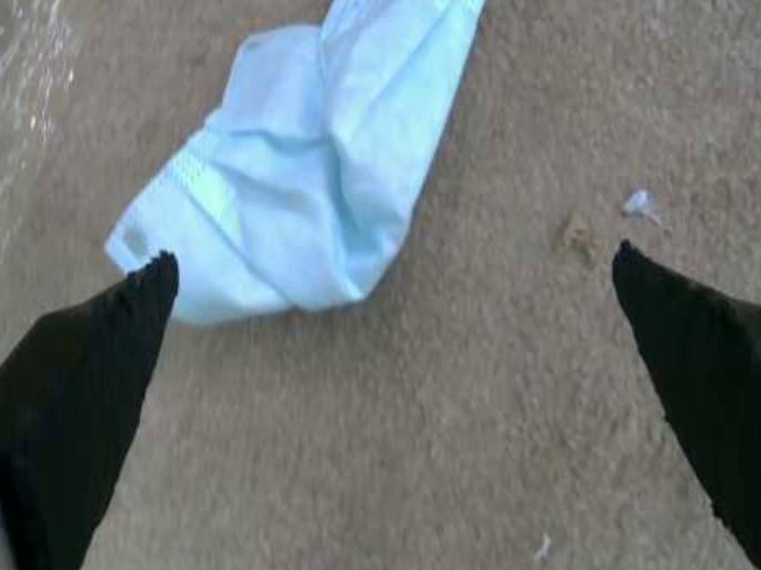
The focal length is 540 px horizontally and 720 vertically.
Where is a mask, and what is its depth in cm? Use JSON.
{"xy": [310, 196], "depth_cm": 16.8}
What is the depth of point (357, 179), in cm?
16.1
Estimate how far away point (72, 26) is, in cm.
21.6
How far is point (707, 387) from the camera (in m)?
0.09
